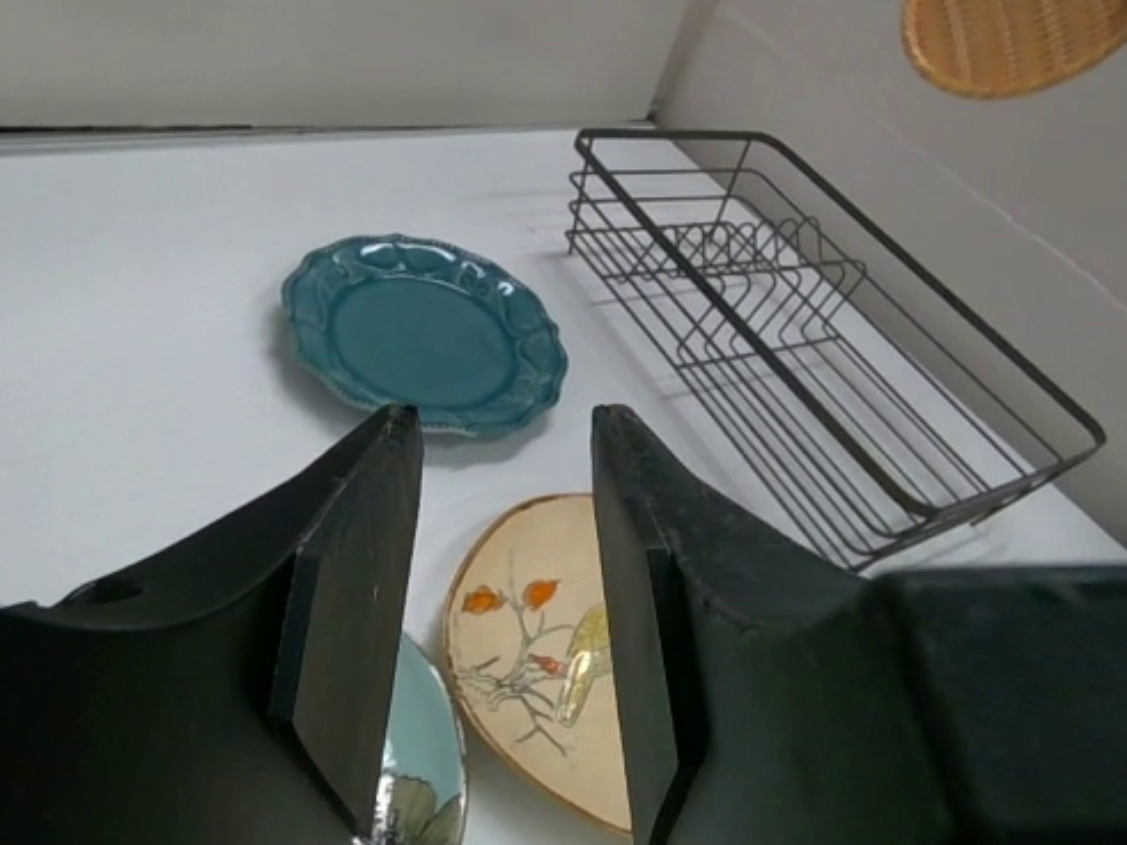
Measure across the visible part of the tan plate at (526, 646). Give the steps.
Real span ≈ 15.3 cm
Opposite edges: (511, 513), (543, 786)
Span in pixels = √((543 − 511)² + (786 − 513)²) = 275 px
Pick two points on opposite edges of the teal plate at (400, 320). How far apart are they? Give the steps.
Real span ≈ 20.2 cm
Opposite edges: (286, 287), (563, 377)
Span in pixels = √((563 − 286)² + (377 − 287)²) = 291 px
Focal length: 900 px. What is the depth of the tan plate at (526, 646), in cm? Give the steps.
Depth = focal length × real span / span in pixels = 900 × 15.3 / 275 = 50.1 cm
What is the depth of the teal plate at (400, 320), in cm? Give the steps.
Depth = focal length × real span / span in pixels = 900 × 20.2 / 291 = 62.5 cm
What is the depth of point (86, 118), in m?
0.708
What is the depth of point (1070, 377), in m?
0.811
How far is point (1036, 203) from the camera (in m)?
0.811
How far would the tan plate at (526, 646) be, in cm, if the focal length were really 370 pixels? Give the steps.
Depth = focal length × real span / span in pixels = 370 × 15.3 / 275 = 20.6 cm
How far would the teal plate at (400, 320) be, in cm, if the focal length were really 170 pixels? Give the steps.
Depth = focal length × real span / span in pixels = 170 × 20.2 / 291 = 11.8 cm
